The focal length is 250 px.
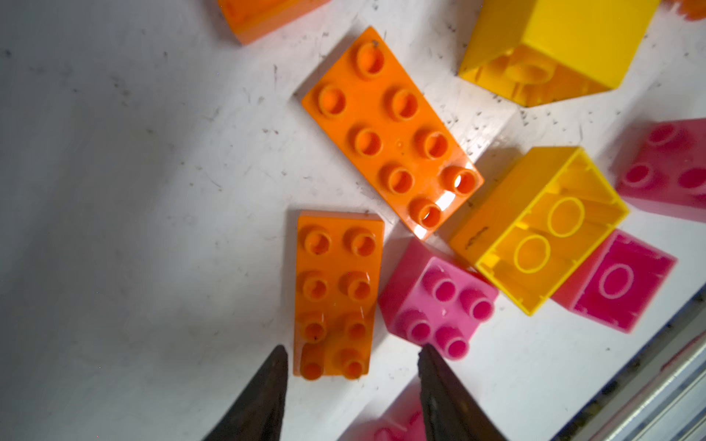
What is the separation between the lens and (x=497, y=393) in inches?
5.06

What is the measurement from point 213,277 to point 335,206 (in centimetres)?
5.5

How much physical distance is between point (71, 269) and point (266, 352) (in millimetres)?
79

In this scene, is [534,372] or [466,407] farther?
[534,372]

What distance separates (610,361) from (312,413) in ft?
0.520

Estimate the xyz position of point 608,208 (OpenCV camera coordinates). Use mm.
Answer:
(87, -2, 84)

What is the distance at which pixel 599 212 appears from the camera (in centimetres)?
8.5

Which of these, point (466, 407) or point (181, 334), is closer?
point (466, 407)

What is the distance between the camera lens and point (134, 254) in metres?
0.093

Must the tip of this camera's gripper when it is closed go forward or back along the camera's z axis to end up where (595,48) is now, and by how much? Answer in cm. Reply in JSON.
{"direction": "back", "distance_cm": 3.0}

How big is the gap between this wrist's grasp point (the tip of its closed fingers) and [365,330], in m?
0.011

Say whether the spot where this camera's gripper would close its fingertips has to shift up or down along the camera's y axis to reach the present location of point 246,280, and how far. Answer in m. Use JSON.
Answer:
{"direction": "up", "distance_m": 0.026}

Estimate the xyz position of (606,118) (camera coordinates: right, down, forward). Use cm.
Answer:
(10.5, -3.7, 10.2)

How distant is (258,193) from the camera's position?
0.093 m

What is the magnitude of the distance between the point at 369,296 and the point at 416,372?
0.183ft

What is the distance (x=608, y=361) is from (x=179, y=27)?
23.7cm

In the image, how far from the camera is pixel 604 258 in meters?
0.092

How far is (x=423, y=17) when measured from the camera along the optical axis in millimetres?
87

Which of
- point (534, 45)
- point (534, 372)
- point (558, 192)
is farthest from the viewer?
point (534, 372)

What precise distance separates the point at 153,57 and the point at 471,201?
124 millimetres

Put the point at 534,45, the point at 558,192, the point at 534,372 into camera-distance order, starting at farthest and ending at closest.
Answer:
the point at 534,372
the point at 558,192
the point at 534,45

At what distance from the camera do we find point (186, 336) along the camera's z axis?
0.103m

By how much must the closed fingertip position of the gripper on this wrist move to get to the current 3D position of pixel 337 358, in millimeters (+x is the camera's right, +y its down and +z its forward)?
(-5, 4, 7)

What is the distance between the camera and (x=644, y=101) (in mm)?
102

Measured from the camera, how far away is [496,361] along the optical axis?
4.87 inches

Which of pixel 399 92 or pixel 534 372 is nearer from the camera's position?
pixel 399 92

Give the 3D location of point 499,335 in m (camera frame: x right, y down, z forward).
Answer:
(0.072, 0.055, 0.120)
